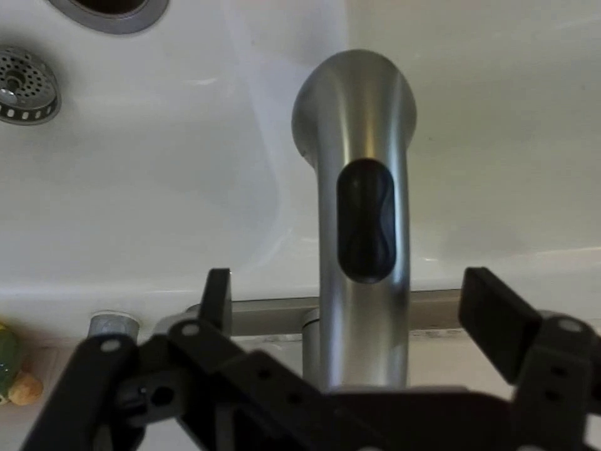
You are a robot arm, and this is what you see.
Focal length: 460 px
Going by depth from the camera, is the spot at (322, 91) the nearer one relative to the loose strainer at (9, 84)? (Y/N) Y
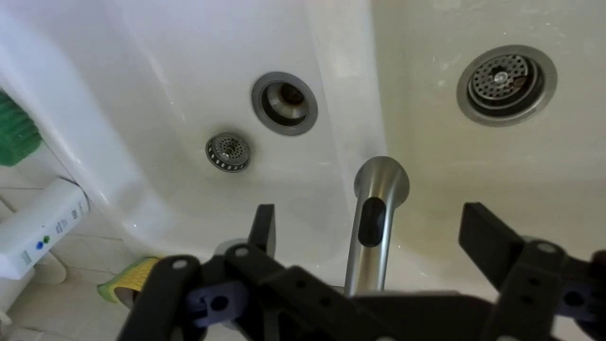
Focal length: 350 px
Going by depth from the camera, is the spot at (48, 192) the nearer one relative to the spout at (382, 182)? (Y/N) N
